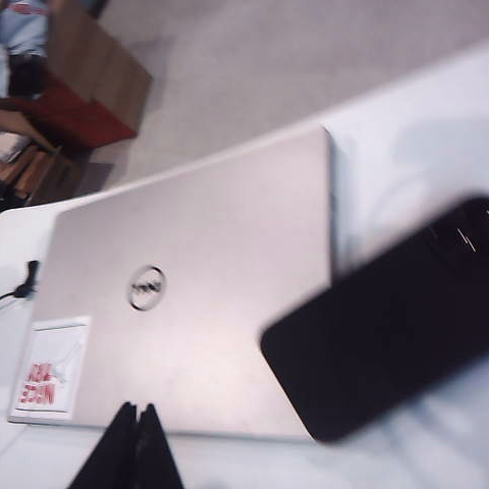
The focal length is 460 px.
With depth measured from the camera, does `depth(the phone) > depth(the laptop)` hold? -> No.
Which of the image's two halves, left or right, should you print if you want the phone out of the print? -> Left.
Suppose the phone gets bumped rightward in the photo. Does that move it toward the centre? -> No.
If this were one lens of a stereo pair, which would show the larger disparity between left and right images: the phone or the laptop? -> The phone.
